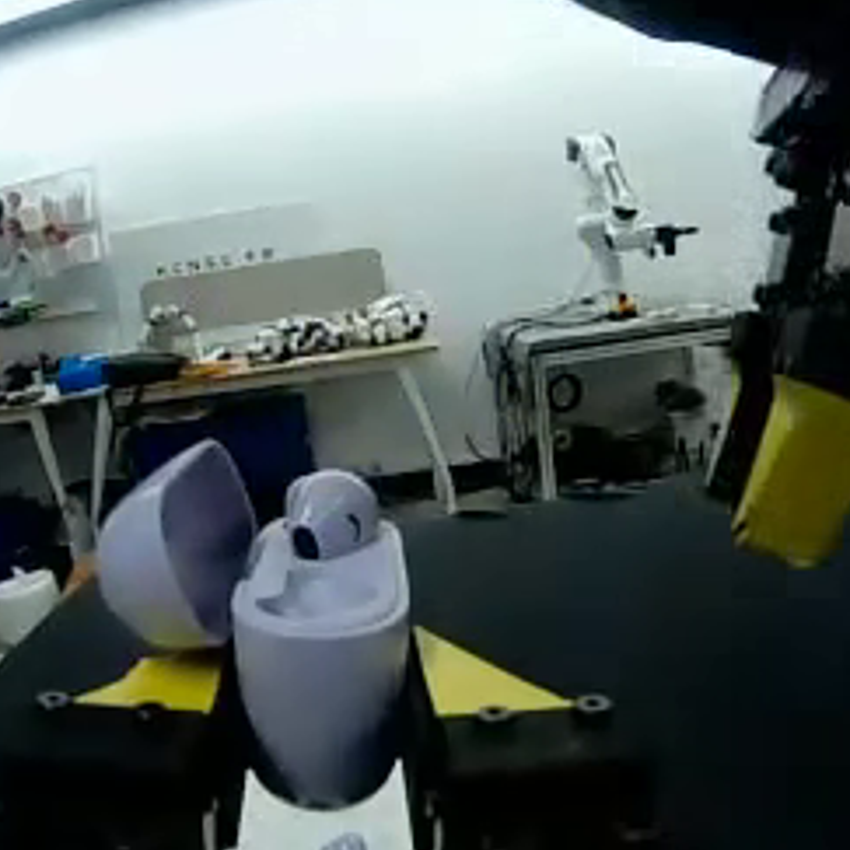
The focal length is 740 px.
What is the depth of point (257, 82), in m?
3.108
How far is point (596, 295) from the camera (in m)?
2.875
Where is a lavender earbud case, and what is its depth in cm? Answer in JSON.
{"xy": [320, 708], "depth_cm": 9.3}
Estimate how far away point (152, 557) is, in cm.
9.5
